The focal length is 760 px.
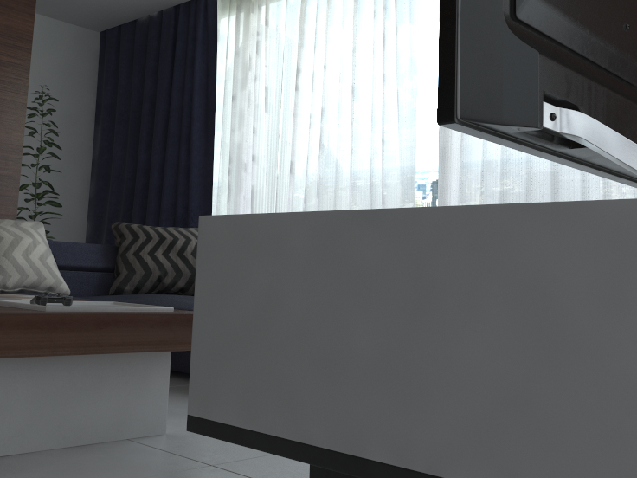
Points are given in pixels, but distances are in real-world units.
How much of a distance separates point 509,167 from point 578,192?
14.4 inches

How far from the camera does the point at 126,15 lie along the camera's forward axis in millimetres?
6098

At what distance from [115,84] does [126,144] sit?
1.94 feet

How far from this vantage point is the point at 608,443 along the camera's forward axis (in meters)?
0.47

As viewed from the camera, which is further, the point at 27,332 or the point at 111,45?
the point at 111,45

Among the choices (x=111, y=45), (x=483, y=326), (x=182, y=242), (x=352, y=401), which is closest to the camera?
(x=483, y=326)

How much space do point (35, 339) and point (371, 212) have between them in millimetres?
1395

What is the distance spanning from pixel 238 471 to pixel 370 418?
1.32 metres

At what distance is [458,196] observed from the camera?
4176 mm

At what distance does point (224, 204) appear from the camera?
5.48 metres

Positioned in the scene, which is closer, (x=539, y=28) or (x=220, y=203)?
(x=539, y=28)

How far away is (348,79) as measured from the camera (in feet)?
15.7

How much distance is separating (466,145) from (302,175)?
128cm

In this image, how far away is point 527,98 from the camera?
695 millimetres

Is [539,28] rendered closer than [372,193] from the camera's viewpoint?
Yes

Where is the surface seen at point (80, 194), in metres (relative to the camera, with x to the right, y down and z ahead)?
(-2.05, -0.38, 6.45)

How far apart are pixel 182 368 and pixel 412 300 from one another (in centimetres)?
287

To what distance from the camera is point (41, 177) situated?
6.17 m

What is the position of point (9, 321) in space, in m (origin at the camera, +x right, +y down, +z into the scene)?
(-0.71, 0.19, 1.73)

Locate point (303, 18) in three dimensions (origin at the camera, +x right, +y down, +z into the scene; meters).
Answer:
(-0.10, -1.47, 5.00)

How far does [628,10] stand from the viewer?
902 millimetres

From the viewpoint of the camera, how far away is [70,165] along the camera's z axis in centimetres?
637

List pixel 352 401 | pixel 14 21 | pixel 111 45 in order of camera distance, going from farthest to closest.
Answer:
pixel 111 45 > pixel 14 21 > pixel 352 401
